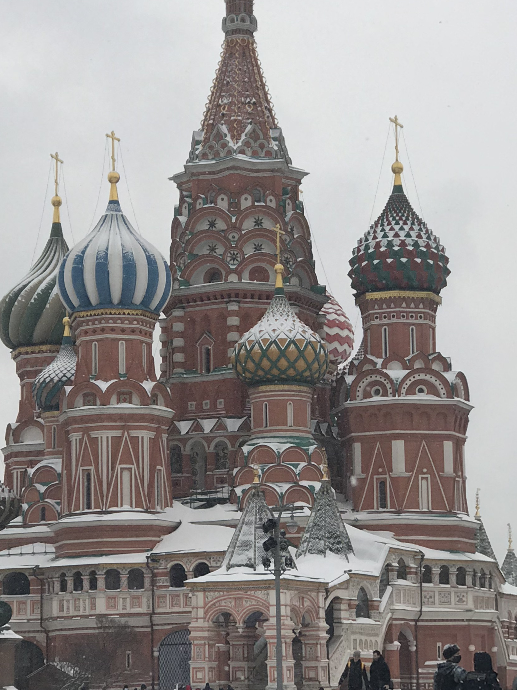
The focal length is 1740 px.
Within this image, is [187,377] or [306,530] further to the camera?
[187,377]

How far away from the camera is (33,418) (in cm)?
7083

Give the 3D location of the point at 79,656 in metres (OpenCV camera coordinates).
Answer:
(-5.89, 10.26, 57.25)

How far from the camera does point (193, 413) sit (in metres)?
65.6

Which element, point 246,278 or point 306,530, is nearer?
point 306,530

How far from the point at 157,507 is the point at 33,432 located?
1212 cm

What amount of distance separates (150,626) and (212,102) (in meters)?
22.2

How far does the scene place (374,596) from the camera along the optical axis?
178 ft

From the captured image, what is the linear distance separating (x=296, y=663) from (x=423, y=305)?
1820 cm

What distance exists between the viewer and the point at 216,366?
65.7m

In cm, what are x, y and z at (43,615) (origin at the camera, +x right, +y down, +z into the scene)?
(-742, 933, 5998)

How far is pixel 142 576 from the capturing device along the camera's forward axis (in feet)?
193

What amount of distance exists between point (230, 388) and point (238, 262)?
190 inches

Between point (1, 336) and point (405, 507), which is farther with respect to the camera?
point (1, 336)

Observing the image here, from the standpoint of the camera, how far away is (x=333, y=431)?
6575 centimetres

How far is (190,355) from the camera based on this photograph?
2626 inches

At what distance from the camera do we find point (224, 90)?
68917 millimetres

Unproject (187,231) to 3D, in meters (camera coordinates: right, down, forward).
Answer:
(-2.75, -4.42, 67.59)

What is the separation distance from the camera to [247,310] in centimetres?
6578

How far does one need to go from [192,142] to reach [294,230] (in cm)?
553

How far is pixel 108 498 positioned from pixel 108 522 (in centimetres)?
97
